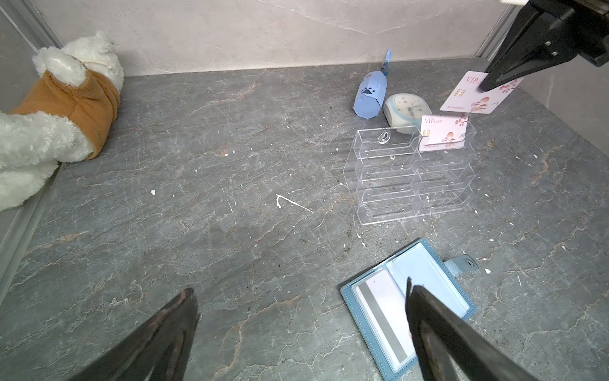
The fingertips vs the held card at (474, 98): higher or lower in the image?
In the image, the fingertips appear lower than the held card at (474, 98).
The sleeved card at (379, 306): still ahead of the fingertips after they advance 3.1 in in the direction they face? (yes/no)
Yes.
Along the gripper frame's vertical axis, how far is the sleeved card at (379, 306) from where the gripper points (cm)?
The up/down offset of the sleeved card at (379, 306) from the tool axis, in gripper coordinates, is 17.1 cm down.
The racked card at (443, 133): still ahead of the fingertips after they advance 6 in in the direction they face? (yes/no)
Yes.
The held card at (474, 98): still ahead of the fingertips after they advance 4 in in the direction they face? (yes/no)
Yes.
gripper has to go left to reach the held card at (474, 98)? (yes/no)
No.
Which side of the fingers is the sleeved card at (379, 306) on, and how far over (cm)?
Roughly 9.9 cm to the right for the sleeved card at (379, 306).
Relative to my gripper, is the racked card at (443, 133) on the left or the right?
Should be right.
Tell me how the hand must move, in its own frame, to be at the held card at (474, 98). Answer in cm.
The hand-frame displacement from the fingertips to the held card at (474, 98) is 23.6 cm to the right, 5.1 cm up and 24.2 cm forward.
